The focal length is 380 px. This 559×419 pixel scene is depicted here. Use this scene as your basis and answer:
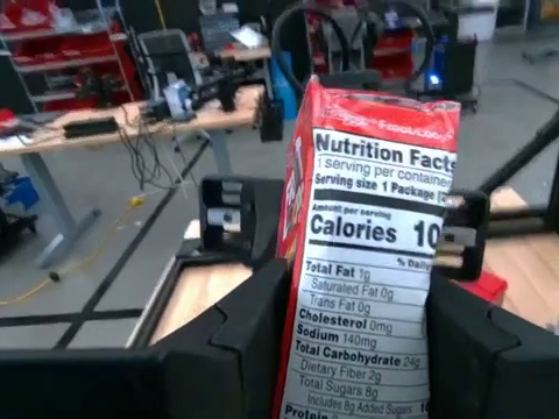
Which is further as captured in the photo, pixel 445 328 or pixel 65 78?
pixel 65 78

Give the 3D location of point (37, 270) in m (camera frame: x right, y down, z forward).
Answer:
(-1.493, 0.380, 2.433)

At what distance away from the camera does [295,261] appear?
0.280 ft

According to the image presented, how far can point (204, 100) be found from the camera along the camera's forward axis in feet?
6.503

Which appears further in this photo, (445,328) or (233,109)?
(233,109)

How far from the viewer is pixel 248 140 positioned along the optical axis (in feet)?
12.922

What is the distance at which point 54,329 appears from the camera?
195.2cm

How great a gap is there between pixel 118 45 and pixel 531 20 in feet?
17.648

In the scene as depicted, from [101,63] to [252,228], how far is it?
4768 millimetres

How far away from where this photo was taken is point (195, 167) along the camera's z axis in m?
3.522

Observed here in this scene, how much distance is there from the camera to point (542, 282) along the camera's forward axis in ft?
1.876

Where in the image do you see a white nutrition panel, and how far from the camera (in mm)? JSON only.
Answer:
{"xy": [375, 210], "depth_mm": 81}

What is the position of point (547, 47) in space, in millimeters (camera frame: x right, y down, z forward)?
(3664, -2222, 4848)

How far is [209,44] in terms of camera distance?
167.85 inches

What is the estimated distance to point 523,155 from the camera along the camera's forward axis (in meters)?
0.601

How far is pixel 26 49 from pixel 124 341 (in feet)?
12.926

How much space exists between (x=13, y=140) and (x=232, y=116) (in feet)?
3.969

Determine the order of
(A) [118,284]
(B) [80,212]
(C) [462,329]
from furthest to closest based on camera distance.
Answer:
(B) [80,212] > (A) [118,284] > (C) [462,329]
